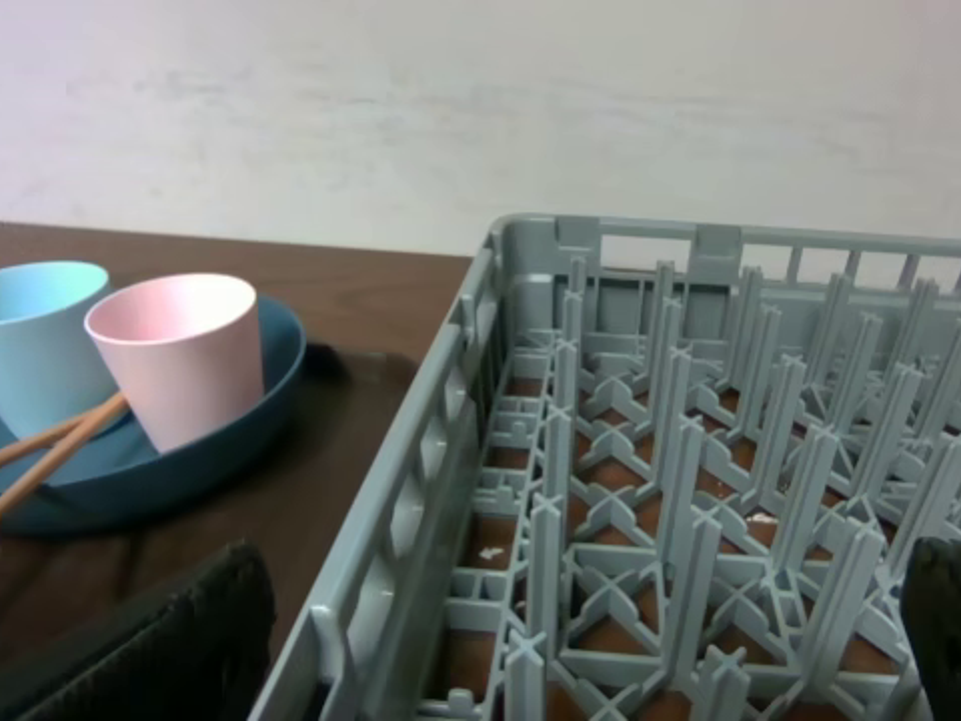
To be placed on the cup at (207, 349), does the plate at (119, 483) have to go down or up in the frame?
up
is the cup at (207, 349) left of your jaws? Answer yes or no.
yes
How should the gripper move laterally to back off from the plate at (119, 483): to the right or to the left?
right
